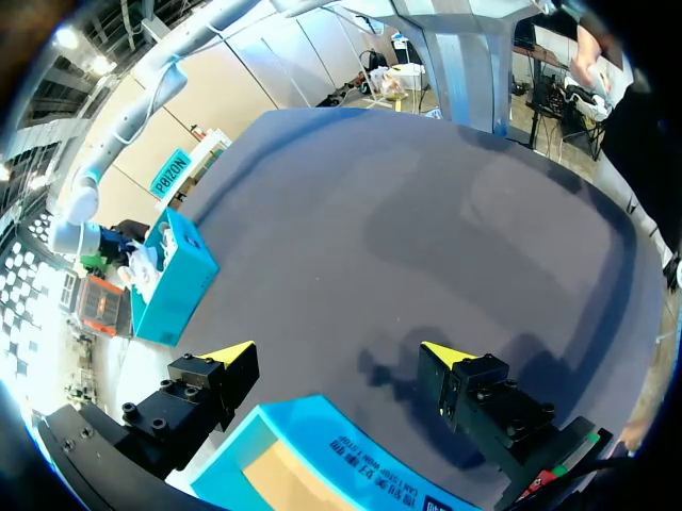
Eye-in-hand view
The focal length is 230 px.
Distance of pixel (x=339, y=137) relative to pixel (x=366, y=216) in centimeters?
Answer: 30.2
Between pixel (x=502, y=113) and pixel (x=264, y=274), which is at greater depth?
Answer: pixel (x=502, y=113)
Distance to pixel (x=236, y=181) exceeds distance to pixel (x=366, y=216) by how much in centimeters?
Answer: 28.8
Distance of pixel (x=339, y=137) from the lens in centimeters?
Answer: 56.1
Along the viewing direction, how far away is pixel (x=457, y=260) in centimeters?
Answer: 31.5
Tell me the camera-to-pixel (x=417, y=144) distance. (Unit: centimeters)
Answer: 44.3
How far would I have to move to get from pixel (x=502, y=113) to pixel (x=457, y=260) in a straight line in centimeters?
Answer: 75.4
